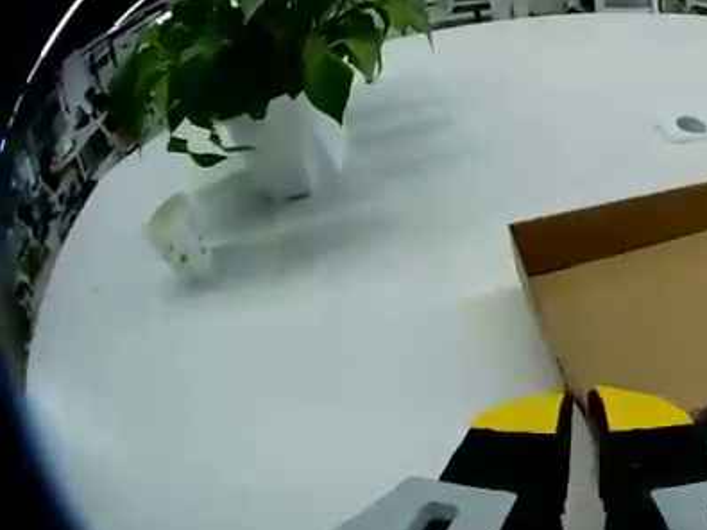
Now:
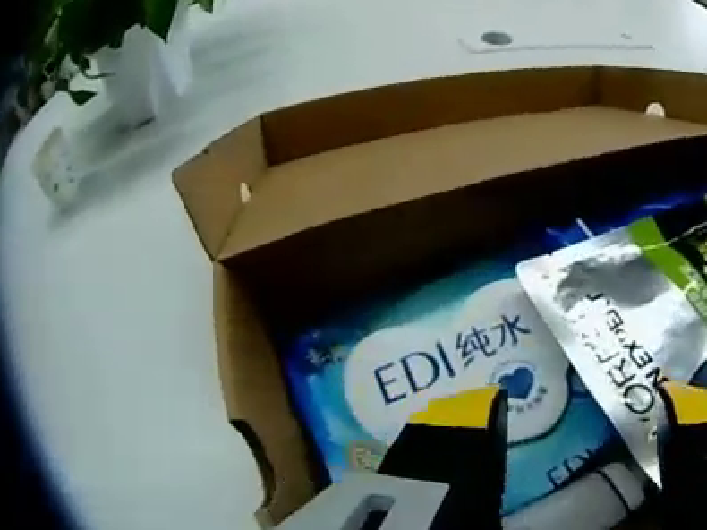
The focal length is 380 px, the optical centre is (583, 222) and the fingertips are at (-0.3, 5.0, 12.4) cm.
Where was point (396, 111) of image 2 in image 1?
[649, 225]
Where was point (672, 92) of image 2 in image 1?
out of view
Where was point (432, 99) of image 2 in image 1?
[677, 210]
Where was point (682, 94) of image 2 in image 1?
out of view
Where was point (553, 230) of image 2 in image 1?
out of view
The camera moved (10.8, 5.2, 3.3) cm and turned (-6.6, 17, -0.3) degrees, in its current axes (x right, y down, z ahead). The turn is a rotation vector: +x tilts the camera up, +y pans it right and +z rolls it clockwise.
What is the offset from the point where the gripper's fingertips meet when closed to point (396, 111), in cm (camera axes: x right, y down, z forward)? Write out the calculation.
Same point in image 1: (649, 225)
Lens distortion: too large to triangulate
Depth ≈ 24.7 cm
Right of the camera ≈ -13.8 cm
Down from the camera ≈ -8.2 cm
From the fingertips = (right, down, depth) - fingertips = (-13.8, -8.2, 24.7) - (-0.3, 5.0, 12.4) = (-13.5, -13.2, 12.3) cm
Between the fingers? no
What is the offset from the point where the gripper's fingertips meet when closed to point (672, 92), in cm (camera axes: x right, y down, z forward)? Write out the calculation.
Same point in image 1: out of view, so can't triangulate
Depth ≈ 27.7 cm
Right of the camera ≈ 6.8 cm
Down from the camera ≈ -10.1 cm
From the fingertips = (right, down, depth) - fingertips = (6.8, -10.1, 27.7) - (-0.3, 5.0, 12.4) = (7.1, -15.1, 15.3) cm
Between the fingers? no
